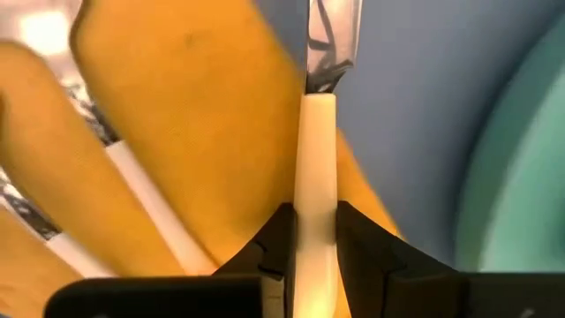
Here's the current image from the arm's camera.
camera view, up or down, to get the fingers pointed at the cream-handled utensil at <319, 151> up
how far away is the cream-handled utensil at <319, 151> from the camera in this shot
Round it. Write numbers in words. nine centimetres
